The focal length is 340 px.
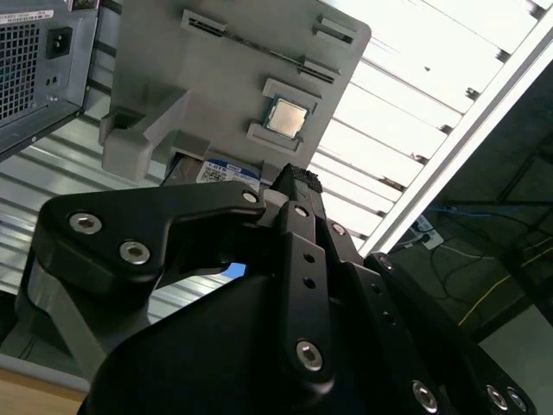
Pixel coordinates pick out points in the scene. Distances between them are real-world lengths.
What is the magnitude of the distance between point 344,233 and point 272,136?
0.236m

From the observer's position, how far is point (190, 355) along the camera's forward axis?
6.3 cm

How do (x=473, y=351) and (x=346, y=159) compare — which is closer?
(x=473, y=351)

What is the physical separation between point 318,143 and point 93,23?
24.1 centimetres

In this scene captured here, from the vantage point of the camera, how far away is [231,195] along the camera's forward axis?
0.112 m

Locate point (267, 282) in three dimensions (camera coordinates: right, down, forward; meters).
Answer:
(-0.002, 0.021, 0.091)

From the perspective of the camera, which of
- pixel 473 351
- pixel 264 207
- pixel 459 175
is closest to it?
pixel 473 351

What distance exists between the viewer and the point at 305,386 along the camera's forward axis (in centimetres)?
6.0

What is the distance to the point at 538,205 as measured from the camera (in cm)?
110.7

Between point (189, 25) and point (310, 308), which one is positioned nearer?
point (310, 308)

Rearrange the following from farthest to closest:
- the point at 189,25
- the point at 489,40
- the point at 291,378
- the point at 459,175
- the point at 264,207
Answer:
1. the point at 459,175
2. the point at 489,40
3. the point at 189,25
4. the point at 264,207
5. the point at 291,378

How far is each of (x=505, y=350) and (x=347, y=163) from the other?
5.697 feet

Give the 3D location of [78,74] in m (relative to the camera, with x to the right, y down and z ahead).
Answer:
(-0.193, -0.128, 0.333)

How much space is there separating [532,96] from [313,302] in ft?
4.592

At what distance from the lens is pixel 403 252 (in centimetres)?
149.4

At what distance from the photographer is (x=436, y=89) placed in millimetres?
338

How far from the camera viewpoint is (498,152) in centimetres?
123.2

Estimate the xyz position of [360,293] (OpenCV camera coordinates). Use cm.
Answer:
(2.3, 2.4, 9.2)

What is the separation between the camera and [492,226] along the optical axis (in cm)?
138.4

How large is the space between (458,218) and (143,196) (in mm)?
1495

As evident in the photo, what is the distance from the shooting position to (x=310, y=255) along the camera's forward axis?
0.099 metres

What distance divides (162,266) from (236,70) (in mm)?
291

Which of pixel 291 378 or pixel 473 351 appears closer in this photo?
pixel 291 378
